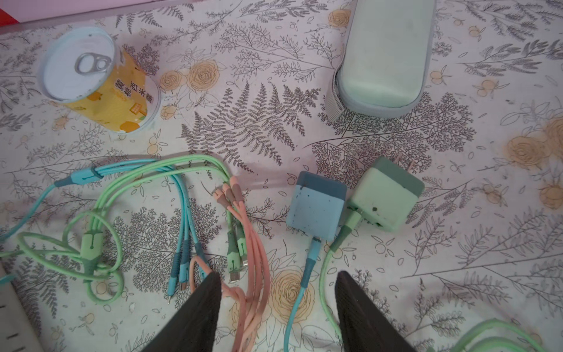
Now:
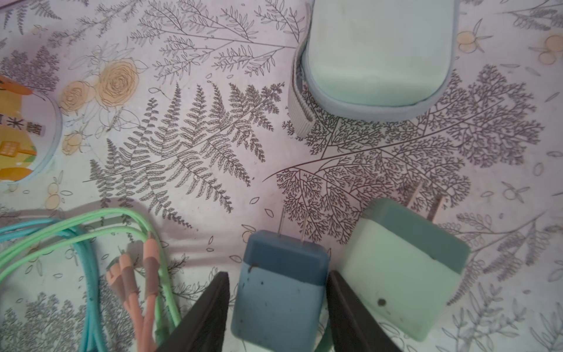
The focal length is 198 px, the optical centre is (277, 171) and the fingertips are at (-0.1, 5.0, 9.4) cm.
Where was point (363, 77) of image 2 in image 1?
[373, 88]
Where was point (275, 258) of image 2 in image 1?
[316, 183]
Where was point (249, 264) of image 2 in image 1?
[301, 185]
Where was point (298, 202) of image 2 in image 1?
[325, 162]
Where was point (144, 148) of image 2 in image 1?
[221, 120]
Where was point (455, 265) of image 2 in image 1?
[416, 191]
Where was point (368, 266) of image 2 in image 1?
[368, 191]
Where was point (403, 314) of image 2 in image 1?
[386, 215]
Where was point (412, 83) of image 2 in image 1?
[400, 94]
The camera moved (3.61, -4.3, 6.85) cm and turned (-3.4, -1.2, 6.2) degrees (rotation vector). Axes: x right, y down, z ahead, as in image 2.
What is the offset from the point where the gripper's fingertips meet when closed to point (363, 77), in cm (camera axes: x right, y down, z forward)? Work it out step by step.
In image 1: (373, 88)
Lens distortion: small, but non-square pixels can throw off triangulation
Depth ≈ 9.1 cm
Right of the camera ≈ 4.0 cm
Down from the camera ≈ -4.0 cm
From the fingertips = (right, down, depth) - fingertips = (4.0, -4.0, 9.1) - (-0.1, 5.0, 9.4) = (4.1, -9.0, -0.3) cm
Between the fingers? no
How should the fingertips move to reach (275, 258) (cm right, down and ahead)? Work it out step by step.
In image 1: (316, 183)
Lens distortion: small
With the camera's turn undone = (316, 183) rotated by (3.4, 1.2, -6.2) degrees = (321, 167)
Parallax in y = 167 - 258 = -91 px
Pixels from centre = 167 - 171 = -4 px
Depth = (focal length · move down - pixels from centre · move ahead) / parallax = (198 · (-4.3) - (-4) · 6.85) / (-91) = (-851.4 - (-27.4)) / (-91) = -824 / (-91) = 9.1 cm
Right of the camera ≈ -0.1 cm
Down from the camera ≈ 3.7 cm
From the fingertips = (right, down, depth) - fingertips = (-0.1, 3.7, 9.1) - (-0.1, 5.0, 9.4) = (0.0, -1.3, -0.3) cm
Between the fingers? maybe
